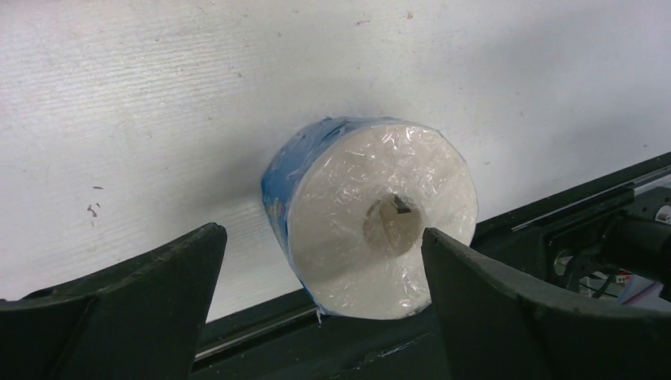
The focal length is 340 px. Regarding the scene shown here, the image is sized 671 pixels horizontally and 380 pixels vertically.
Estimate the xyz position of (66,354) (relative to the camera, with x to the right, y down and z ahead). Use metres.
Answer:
(-0.049, 0.029, 0.062)

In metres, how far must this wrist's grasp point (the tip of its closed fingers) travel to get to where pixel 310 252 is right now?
0.03

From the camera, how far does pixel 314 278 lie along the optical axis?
0.569 feet

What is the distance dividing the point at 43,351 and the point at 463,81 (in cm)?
31.4

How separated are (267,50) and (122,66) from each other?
0.305ft

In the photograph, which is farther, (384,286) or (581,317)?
(384,286)

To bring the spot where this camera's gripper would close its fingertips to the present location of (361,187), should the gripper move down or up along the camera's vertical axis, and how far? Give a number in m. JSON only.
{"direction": "up", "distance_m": 0.020}

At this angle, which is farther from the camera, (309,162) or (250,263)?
(250,263)

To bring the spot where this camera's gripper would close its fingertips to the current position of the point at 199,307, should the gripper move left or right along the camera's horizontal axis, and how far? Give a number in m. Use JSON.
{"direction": "left", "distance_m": 0.043}

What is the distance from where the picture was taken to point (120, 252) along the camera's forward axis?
0.772 feet

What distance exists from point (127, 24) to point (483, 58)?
0.895 ft

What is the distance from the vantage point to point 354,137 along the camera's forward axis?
6.46 inches

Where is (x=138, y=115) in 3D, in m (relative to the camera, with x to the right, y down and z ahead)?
(-0.127, -0.051, 0.221)

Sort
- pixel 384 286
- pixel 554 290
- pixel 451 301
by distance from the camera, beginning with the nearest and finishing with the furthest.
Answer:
pixel 554 290
pixel 451 301
pixel 384 286

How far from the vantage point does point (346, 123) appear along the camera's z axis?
7.92 inches

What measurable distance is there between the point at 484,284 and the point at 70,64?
25.1 centimetres

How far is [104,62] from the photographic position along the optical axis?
0.21 metres

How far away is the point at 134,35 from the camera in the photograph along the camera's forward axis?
0.693 ft

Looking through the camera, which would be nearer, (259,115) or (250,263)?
(259,115)

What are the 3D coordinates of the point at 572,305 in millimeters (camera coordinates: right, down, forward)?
(47, 22, 67)

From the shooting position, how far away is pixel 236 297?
0.27 meters

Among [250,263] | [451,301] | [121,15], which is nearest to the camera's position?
[451,301]

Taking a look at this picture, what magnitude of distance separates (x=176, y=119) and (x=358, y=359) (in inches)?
10.21

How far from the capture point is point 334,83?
0.850 ft

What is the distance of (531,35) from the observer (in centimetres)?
30.8

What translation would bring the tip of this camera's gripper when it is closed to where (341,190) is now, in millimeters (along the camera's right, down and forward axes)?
(9, -19, 18)
